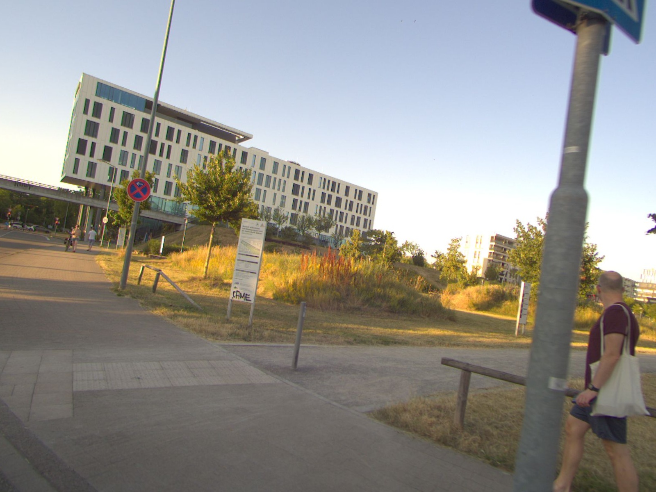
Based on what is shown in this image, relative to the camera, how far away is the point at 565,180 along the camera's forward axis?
6.07 ft

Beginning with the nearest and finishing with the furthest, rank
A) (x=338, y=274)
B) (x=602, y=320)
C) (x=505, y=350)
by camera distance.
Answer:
(x=602, y=320) → (x=505, y=350) → (x=338, y=274)

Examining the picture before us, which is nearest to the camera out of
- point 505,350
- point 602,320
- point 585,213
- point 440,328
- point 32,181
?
point 585,213

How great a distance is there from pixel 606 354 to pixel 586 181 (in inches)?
71.8

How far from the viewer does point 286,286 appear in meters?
15.2

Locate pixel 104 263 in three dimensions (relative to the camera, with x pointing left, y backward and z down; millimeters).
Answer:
(10353, -18731, 793)

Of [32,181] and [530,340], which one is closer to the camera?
[530,340]

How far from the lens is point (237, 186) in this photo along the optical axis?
636 inches

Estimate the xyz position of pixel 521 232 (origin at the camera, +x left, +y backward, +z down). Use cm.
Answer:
(-1164, -2434, -79)

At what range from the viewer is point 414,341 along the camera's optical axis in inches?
385

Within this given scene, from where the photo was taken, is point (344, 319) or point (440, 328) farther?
point (440, 328)

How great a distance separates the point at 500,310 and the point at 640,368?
1288 inches

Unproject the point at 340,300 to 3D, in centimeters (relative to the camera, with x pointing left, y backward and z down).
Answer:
(-43, -1436, 187)

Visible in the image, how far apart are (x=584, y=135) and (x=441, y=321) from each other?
15364mm

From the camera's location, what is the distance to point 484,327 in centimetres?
1770

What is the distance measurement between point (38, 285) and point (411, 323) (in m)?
10.8

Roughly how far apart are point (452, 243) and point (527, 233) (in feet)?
65.7

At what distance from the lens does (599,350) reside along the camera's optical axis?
3.01m

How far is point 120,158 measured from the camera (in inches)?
2995

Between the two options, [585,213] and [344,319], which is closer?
[585,213]

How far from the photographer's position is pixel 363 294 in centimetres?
1504

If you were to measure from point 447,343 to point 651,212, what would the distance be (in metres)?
5.51

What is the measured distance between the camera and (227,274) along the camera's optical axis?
1963 cm
